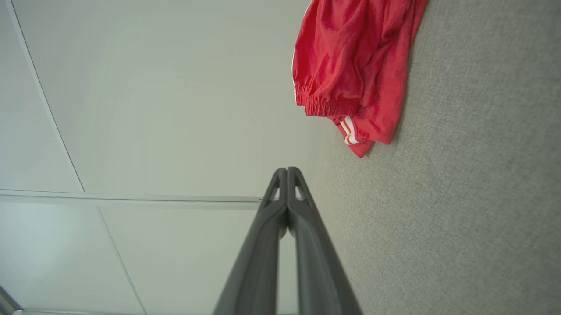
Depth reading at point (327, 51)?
Point (327, 51) sits about 7.5 inches away.
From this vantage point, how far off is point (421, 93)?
The depth is 6.1 inches.
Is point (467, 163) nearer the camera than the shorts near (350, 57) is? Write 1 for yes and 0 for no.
1
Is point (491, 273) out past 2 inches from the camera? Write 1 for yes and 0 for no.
1
